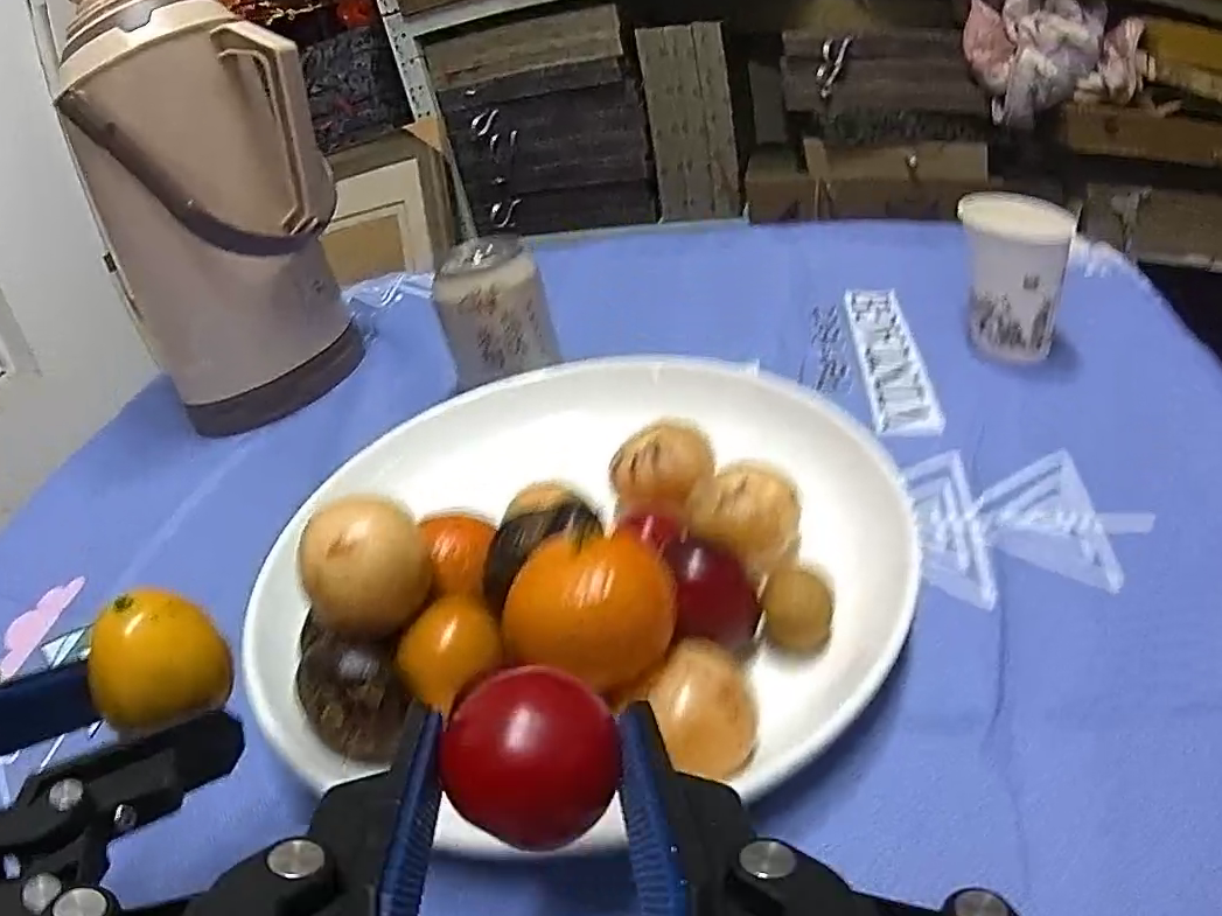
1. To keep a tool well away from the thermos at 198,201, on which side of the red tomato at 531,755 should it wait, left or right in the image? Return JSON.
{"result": "right"}
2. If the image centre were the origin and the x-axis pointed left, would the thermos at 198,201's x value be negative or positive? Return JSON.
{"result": "positive"}
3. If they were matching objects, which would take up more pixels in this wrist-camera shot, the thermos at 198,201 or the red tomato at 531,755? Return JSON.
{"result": "the red tomato"}
